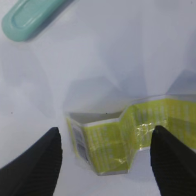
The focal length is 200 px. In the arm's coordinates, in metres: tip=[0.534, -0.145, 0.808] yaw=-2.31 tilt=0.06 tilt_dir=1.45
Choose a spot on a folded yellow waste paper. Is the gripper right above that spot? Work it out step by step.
Folded yellow waste paper: at (146, 130)
Going straight down, the gripper lands at: (104, 132)
Offset right in the image ≈ 0.027 m
Offset up in the image ≈ -0.006 m
Image right, in the arm's axes = (cos(yaw), sin(yaw)) = (cos(-2.31), sin(-2.31)) = (-0.674, -0.739)
Image up, in the arm's axes = (-sin(yaw), cos(yaw)) = (0.739, -0.674)
Move = offset right × image right + offset up × image up = 0.027 × (-0.674, -0.739) + (-0.006) × (0.739, -0.674) = (-0.023, -0.016) m
New position = tip + move = (0.534, -0.145) + (-0.023, -0.016) = (0.511, -0.161) m
Distance to move = √((-0.023)² + (-0.016)²) = 0.028 m
Lined up (within 0.02 m)? 0.028 ≥ 0.02, so no
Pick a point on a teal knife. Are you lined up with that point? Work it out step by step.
Teal knife: at (28, 18)
Going straight down, the gripper lands at: (104, 132)
Offset right in the image ≈ -0.040 m
Offset up in the image ≈ 0.063 m
Image right, in the arm's axes = (cos(yaw), sin(yaw)) = (cos(-2.31), sin(-2.31)) = (-0.674, -0.739)
Image up, in the arm's axes = (-sin(yaw), cos(yaw)) = (0.739, -0.674)
Move = offset right × image right + offset up × image up = -0.040 × (-0.674, -0.739) + 0.063 × (0.739, -0.674) = (0.074, -0.013) m
New position = tip + move = (0.534, -0.145) + (0.074, -0.013) = (0.608, -0.158) m
Distance to move = √(0.074² + (-0.013)²) = 0.075 m
Lined up (within 0.02 m)? 0.075 ≥ 0.02, so no
